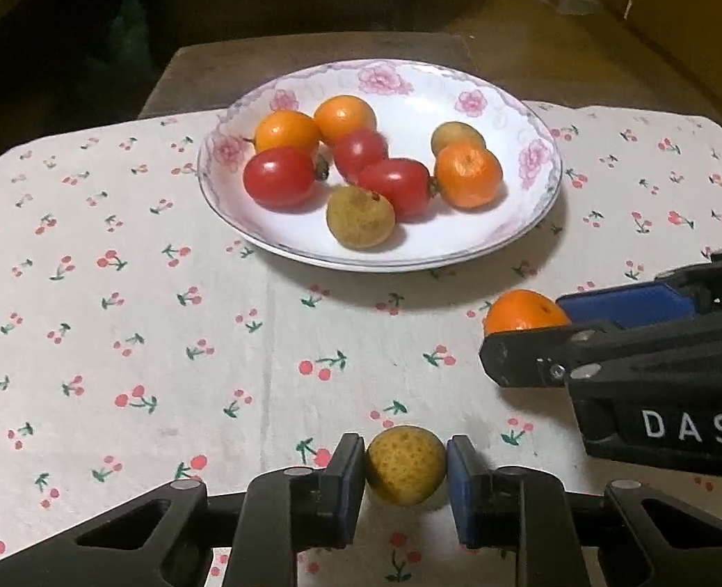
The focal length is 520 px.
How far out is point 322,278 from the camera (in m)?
0.243

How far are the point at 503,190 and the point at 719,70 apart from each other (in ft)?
2.470

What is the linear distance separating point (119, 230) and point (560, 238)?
240 mm

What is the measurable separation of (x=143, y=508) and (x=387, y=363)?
0.452 feet

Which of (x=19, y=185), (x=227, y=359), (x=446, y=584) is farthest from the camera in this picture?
(x=19, y=185)

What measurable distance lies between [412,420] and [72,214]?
0.759ft

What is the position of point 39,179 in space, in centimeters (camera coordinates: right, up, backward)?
(-22.1, 8.0, -30.2)

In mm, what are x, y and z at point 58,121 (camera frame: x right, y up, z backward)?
(-395, 227, -567)

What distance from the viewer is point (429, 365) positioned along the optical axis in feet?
0.692

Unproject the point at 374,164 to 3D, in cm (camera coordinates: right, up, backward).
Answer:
(0.6, 6.3, -24.9)

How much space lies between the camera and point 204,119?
0.333m

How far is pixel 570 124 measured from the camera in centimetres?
31.7

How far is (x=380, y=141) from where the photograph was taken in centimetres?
26.4

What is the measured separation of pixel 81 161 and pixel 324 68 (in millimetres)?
175

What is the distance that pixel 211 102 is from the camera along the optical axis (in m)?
0.375

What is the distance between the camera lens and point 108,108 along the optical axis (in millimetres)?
799

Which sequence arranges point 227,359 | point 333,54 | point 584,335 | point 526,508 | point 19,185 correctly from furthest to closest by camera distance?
point 333,54
point 19,185
point 227,359
point 584,335
point 526,508

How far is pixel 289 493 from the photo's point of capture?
9.8 cm

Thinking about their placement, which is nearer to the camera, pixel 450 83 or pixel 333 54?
pixel 450 83

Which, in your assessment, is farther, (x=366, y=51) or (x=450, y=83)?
(x=366, y=51)

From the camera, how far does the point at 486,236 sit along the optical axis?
24.2 centimetres

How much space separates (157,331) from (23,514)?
10.2 cm

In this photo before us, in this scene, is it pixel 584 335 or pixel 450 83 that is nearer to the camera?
pixel 584 335
